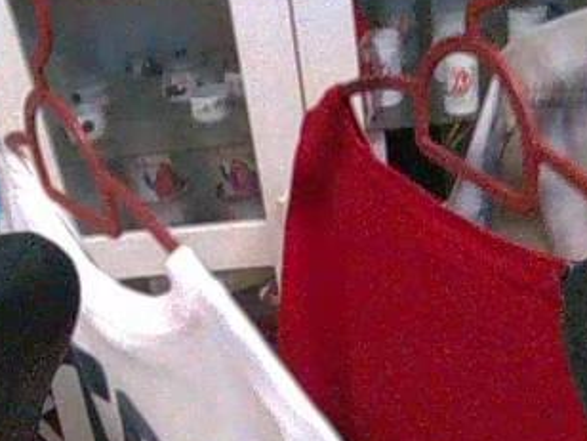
est. distance the point at (x=292, y=104) to the point at (x=183, y=105) (cm): 20.3
depth at the point at (x=183, y=105) (cm): 103.7
the point at (x=576, y=121) distance from the point at (x=376, y=14) (cm): 53.9
the point at (x=220, y=144) vs the point at (x=25, y=195) nearer: point at (x=25, y=195)
farthest of the point at (x=576, y=121) and the point at (x=376, y=14): point at (x=376, y=14)
lens-to-point at (x=538, y=67) distance (cm): 42.4
estimated depth of the point at (x=292, y=104) (cm): 89.7
